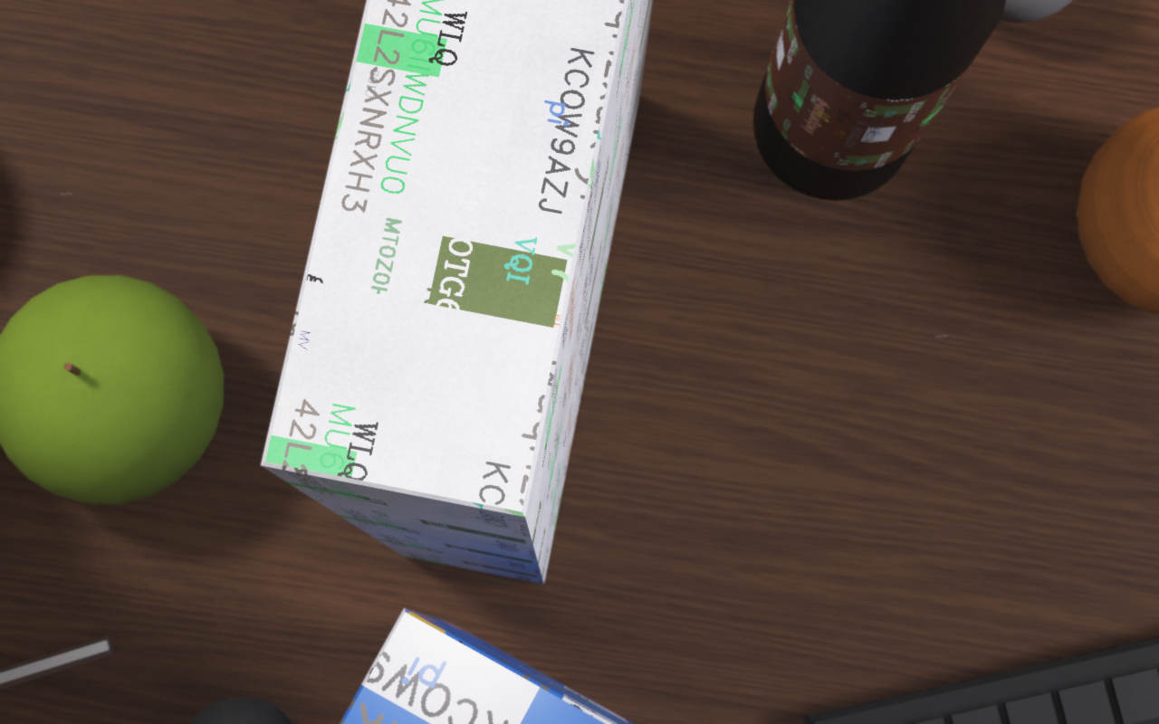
What distance separates the point at <1066, 642> from the box @ <460, 273>, in m? 0.358 m
What's the distance from my viewpoint to the box @ <460, 273>, in m? Estimated at 0.329 m.
Distance from the point at <1018, 698> to the point at <568, 679>, in m? It comes to 0.155 m.
Where along the depth axis is the point at <723, 446>, counting from the camera, in m? Around 0.616 m.
How much distance lies between the point at <1021, 196> and the point at <38, 328>, point to point, in m? It comes to 0.352 m.
camera to the point at <1021, 196> distance pls
Give it in m. Roughly 0.633 m from the viewpoint.
How far from the camera would you say the point at <1018, 698> is, in m? Looks like 0.588 m.
